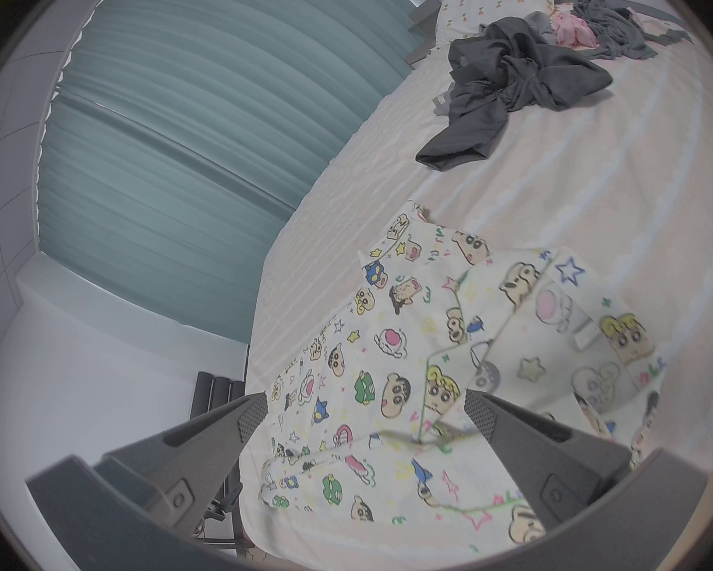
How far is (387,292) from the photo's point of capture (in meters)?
0.314

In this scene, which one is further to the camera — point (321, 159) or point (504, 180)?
point (321, 159)

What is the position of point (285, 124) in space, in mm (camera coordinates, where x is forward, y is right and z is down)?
(1083, -441, -991)

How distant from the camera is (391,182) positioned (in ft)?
1.489

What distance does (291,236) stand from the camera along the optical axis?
102.3 cm

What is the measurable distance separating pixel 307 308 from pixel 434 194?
38.9cm

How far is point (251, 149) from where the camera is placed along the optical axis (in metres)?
1.128

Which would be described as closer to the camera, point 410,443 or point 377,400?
point 410,443

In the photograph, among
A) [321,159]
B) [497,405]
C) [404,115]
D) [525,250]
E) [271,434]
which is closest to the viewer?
[497,405]

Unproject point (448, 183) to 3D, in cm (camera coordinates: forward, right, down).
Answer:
(30.7, 14.9, -16.5)

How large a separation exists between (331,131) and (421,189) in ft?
3.858

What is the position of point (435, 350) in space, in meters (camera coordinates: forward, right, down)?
(0.210, 0.084, 0.069)

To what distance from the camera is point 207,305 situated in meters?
1.818

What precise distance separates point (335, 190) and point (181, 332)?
2172mm

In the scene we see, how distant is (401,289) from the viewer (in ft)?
0.933

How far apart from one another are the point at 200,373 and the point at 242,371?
0.468 meters

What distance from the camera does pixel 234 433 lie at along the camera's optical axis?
61mm

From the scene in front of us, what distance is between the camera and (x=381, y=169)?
1.720 ft

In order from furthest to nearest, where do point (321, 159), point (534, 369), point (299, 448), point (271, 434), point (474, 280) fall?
point (321, 159) → point (271, 434) → point (299, 448) → point (474, 280) → point (534, 369)

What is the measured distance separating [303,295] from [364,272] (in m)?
0.276

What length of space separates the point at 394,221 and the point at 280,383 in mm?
455

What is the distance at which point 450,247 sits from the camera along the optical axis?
0.244m
